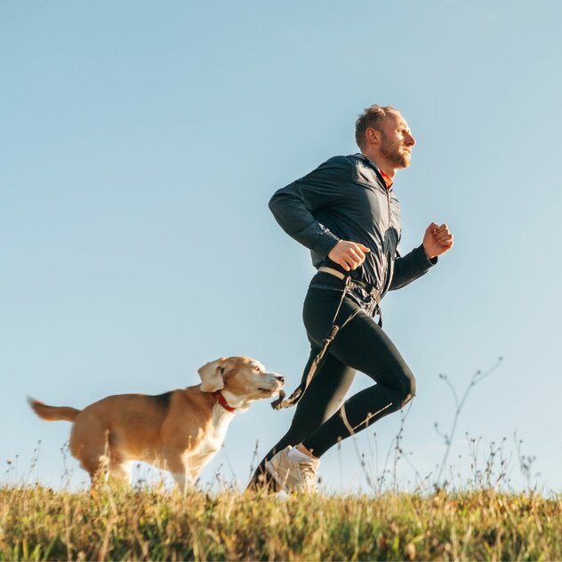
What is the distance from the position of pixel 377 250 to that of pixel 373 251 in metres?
0.04

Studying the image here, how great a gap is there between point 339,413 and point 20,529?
2316 mm

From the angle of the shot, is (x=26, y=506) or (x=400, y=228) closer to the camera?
(x=26, y=506)

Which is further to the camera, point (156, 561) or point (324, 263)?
point (324, 263)

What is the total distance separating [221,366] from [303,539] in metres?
3.98

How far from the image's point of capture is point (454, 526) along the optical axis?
4000 millimetres

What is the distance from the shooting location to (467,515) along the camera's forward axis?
453 cm

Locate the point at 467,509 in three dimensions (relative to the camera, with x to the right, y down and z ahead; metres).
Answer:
(1.13, 1.38, 4.89)

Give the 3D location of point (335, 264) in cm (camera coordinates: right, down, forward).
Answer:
(40, -12, 582)

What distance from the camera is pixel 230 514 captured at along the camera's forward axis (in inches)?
166

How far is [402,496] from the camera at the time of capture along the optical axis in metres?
5.06

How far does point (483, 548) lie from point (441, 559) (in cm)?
45

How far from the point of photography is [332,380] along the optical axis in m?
6.03

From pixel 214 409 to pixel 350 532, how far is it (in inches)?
155

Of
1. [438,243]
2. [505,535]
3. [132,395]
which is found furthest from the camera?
[132,395]

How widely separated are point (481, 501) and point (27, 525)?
9.14 ft

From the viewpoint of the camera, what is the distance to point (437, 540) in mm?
3846

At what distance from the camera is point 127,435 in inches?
303

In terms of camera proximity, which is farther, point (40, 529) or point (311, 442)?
point (311, 442)

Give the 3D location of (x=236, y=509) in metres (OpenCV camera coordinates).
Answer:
(-0.24, 1.22, 4.30)

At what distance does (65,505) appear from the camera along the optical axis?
443 centimetres

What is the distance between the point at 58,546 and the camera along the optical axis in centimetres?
396

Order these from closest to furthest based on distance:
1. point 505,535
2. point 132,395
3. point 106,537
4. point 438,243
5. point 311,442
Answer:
point 106,537, point 505,535, point 311,442, point 438,243, point 132,395
